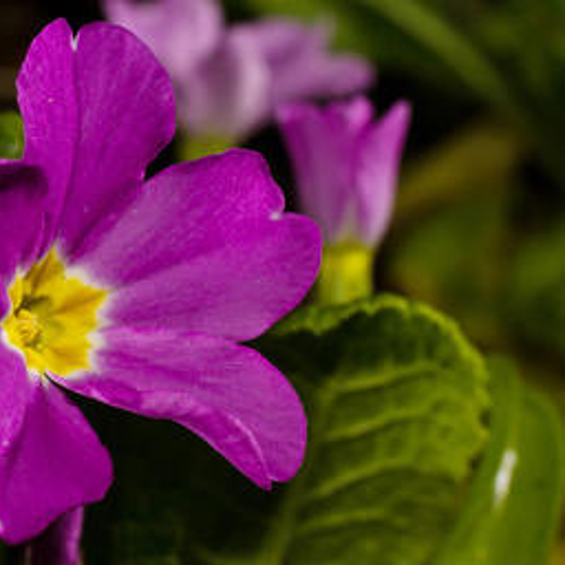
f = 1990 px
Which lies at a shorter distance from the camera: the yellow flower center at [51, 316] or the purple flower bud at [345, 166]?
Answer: The yellow flower center
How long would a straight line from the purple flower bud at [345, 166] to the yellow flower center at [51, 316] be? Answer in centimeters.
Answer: 3.9 cm
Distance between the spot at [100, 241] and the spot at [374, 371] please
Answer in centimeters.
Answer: 3.0 cm
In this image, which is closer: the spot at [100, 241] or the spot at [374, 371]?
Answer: The spot at [100, 241]
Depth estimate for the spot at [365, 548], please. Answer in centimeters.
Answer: 15.2 cm
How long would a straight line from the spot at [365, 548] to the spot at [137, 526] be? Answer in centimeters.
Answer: 2.0 cm
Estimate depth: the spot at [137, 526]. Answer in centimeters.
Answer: 14.4 cm
